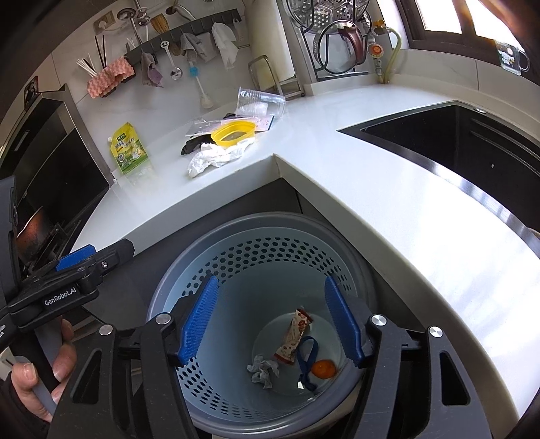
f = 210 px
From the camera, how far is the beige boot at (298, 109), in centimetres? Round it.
I can't find the beige boot in this picture.

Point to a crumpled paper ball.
(263, 369)

